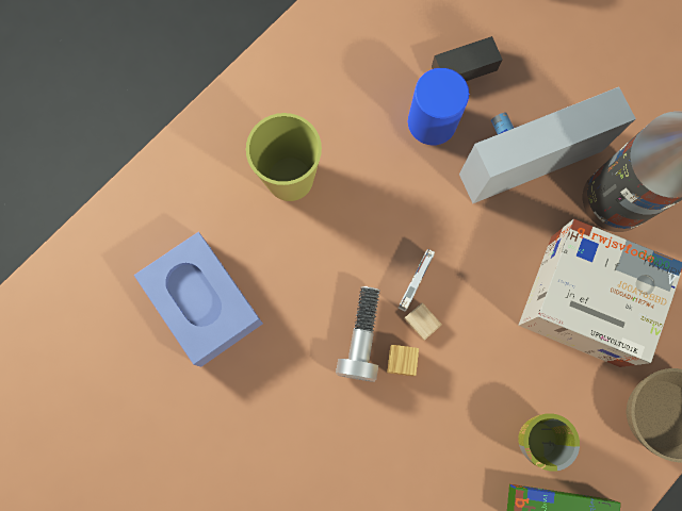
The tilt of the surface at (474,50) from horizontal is 0 degrees.
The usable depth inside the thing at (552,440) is 41 millimetres.
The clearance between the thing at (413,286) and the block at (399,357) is 35 millimetres.
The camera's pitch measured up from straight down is 12 degrees.
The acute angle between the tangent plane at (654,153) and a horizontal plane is 63 degrees.
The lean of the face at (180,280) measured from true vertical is 90 degrees.
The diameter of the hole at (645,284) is 18 millimetres.
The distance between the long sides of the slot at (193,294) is 36 millimetres.
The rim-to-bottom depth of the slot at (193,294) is 10 millimetres.
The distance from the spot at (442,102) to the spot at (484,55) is 99 millimetres.
